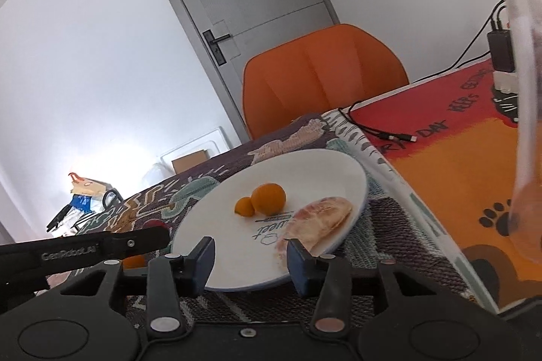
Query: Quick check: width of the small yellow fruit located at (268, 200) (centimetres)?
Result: I'd say 3.7 centimetres.
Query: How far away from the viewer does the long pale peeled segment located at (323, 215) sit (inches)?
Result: Around 9.5 inches.
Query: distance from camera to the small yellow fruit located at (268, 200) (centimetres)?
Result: It's 29.5 centimetres away.
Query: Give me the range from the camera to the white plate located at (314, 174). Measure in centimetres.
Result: Roughly 31.0 centimetres.
